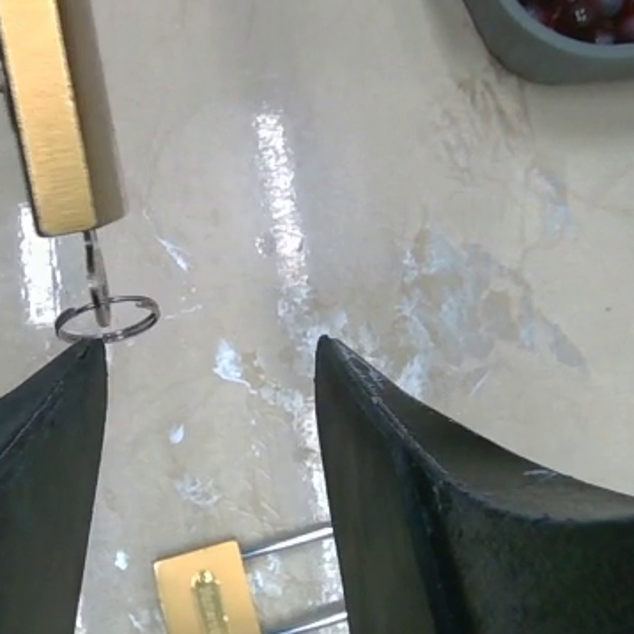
how far left-right is the padlock at column 215, row 631 relative to the hand
I need it in cm.
right 0.1 centimeters
